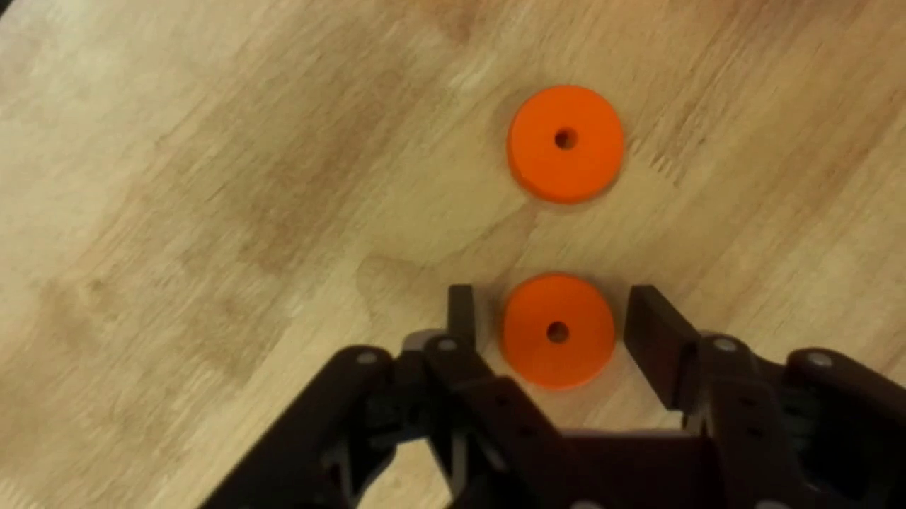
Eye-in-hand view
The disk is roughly 0.036 m across.
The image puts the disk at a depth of 0.161 m.
